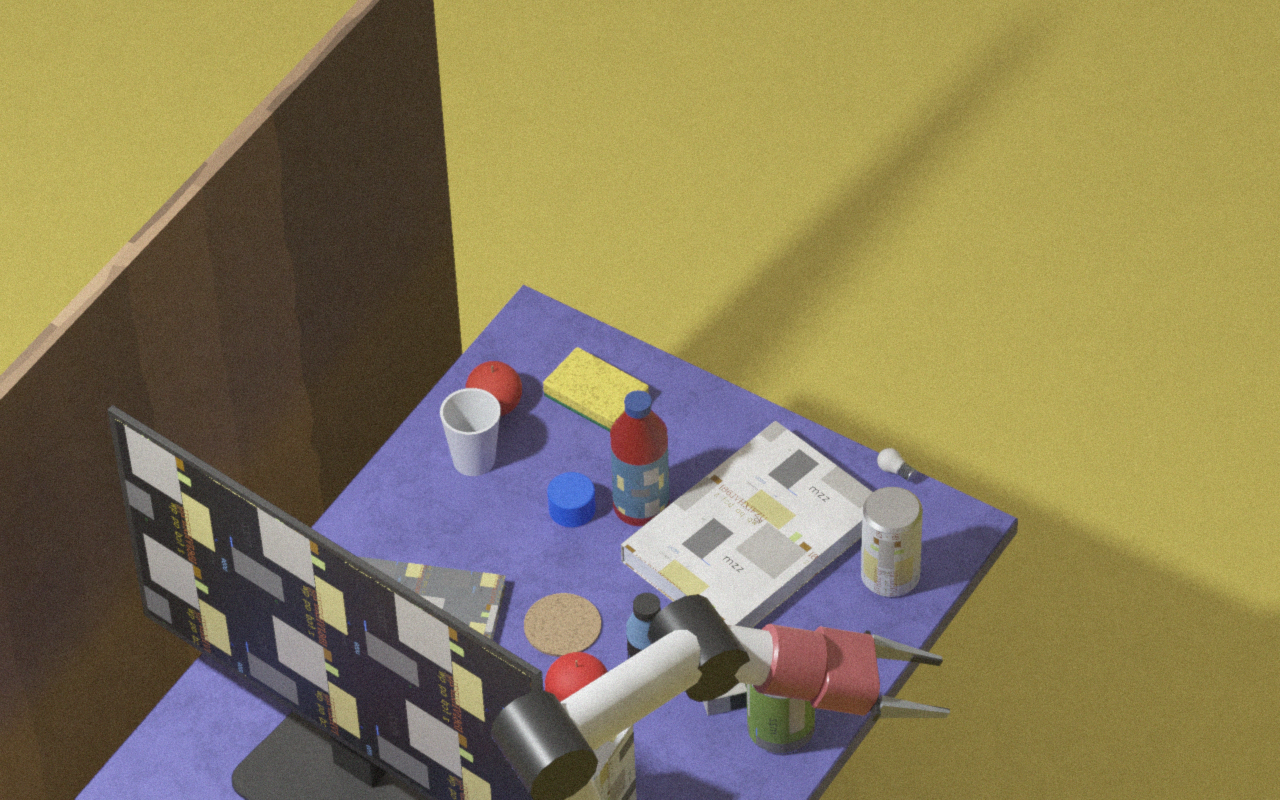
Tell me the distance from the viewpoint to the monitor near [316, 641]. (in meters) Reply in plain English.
Roughly 4.60m from the viewpoint.

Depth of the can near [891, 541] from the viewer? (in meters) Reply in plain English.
Close to 4.85m.

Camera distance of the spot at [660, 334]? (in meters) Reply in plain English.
5.99m from the camera.

